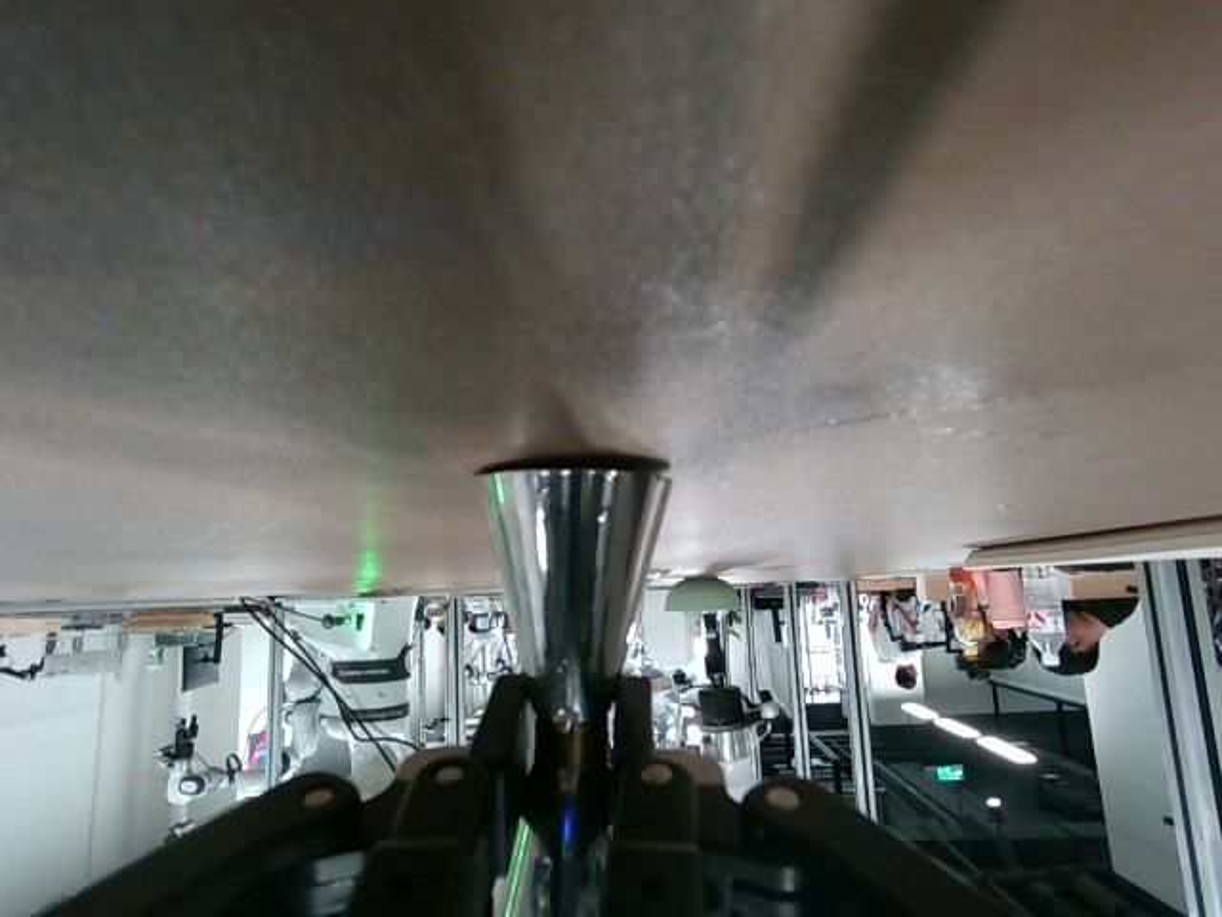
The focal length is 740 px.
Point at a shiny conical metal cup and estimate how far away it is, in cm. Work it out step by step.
Position in the image: (575, 530)
Endpoints: (575, 467), (588, 721)
Span in the image = √((588 − 575)² + (721 − 467)²) = 254 px
Physical span ≈ 4.8 cm
Depth = focal length × physical span / span in the image = 740 × 4.8 / 254 = 14.0 cm
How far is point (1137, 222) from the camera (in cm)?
5.5
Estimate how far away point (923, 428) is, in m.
0.125
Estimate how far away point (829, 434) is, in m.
0.127
